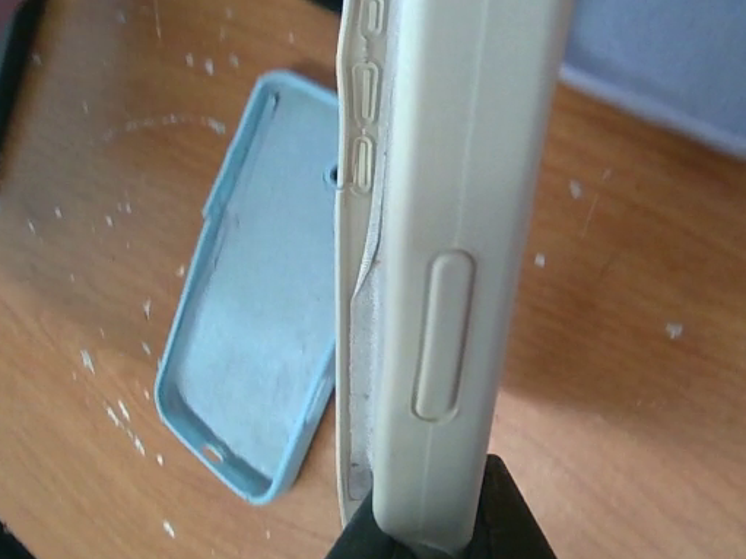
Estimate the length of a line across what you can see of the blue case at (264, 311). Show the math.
Real size ≈ 15.3 cm
Edge pixels: (219, 476), (326, 91)
Size in pixels = √((326 - 219)² + (476 - 91)²) = 400 px
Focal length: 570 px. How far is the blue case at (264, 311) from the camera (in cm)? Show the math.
Distance from the camera = focal length × real size / size in pixels = 570 × 15.3 / 400 = 21.8 cm
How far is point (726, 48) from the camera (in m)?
0.143
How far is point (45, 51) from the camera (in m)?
0.283
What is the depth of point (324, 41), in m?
0.204
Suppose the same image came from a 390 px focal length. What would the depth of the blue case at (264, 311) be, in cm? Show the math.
Distance from the camera = focal length × real size / size in pixels = 390 × 15.3 / 400 = 14.9 cm
